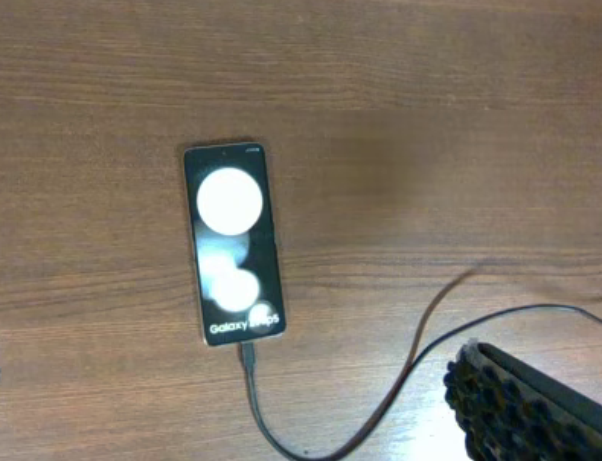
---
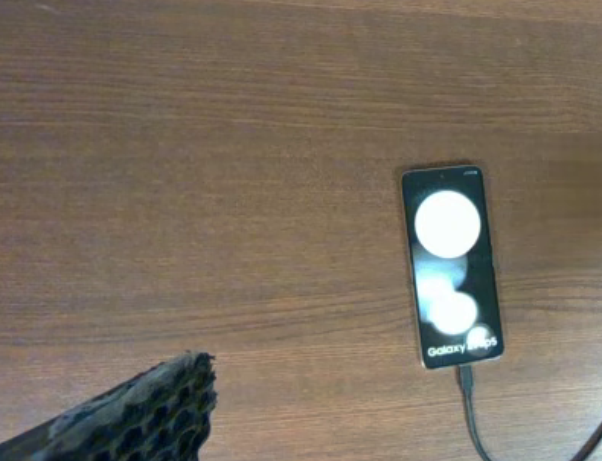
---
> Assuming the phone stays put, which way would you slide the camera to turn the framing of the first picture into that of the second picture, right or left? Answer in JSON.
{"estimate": "left"}
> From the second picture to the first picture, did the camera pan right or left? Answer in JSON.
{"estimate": "right"}
